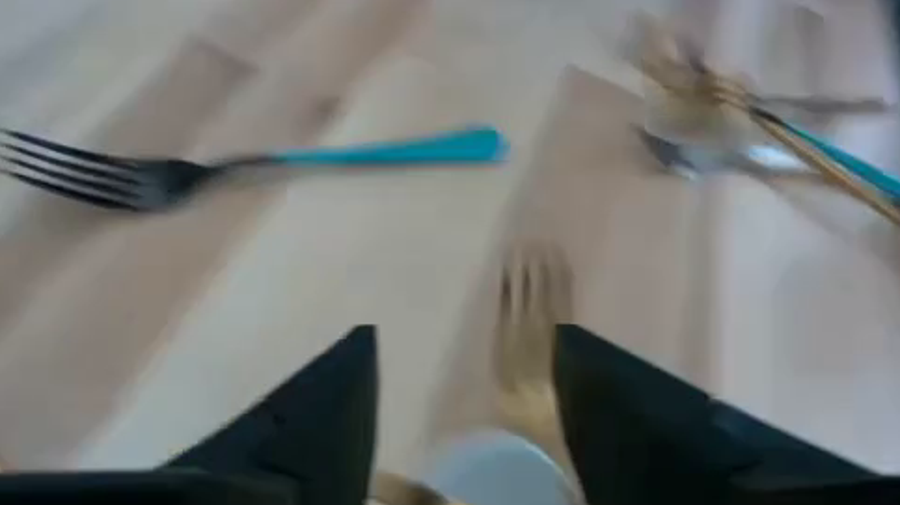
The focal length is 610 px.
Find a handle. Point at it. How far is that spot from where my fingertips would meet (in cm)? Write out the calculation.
Where the fingertips would meet: pixel (468, 353), depth ≈ 11.0 cm
Handle: pixel (474, 146), depth ≈ 29.2 cm
Forward = object depth - fingertip depth = 29.2 - 11.0 = 18.2 cm
Right of the fingertips ≈ 2.0 cm
Down from the fingertips ≈ -6.8 cm
Distance = sqrt(forward^2 + right^2 + down^2) = sqrt(18.2^2 + 2.0^2 + (-6.8)^2) = 19.5 cm
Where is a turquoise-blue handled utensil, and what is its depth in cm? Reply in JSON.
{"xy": [118, 183], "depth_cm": 23.1}
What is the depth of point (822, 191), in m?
0.355
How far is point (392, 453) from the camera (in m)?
0.203
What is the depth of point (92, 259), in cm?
21.2
